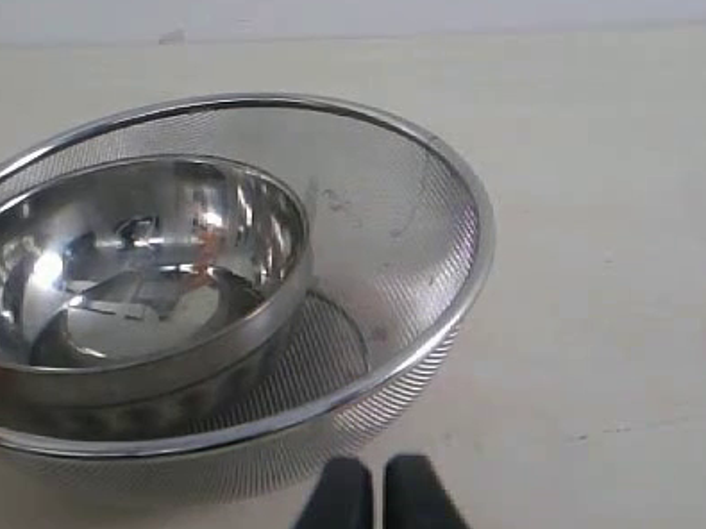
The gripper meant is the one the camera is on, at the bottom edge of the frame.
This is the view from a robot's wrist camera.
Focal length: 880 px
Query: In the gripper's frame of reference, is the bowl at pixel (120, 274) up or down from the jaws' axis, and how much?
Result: Down 4.2 cm
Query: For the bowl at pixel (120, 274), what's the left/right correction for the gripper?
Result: Left 9.8 cm
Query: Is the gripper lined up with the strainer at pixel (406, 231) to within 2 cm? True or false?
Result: False
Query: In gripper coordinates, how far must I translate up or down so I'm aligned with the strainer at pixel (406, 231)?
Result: Down 3.1 cm
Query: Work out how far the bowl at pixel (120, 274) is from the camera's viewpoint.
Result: 33.5 cm
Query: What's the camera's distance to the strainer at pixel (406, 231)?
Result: 34.9 cm
